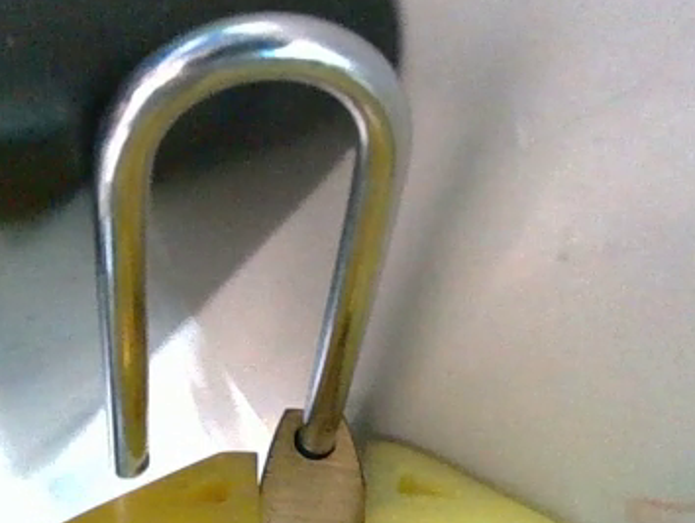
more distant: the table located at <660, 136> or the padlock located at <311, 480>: The padlock
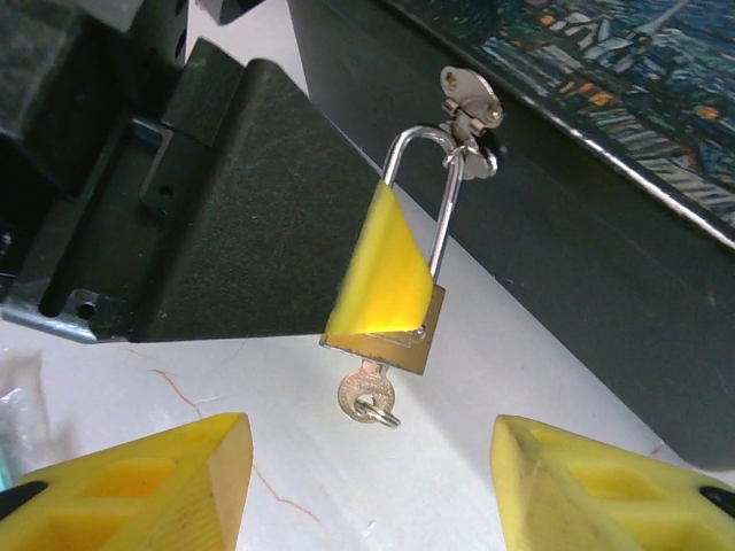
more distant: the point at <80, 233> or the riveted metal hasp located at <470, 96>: The riveted metal hasp located at <470, 96>
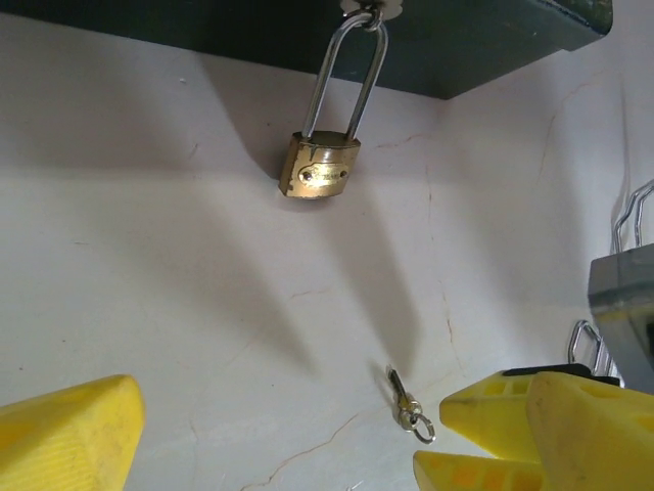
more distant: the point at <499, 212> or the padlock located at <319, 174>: The point at <499, 212>
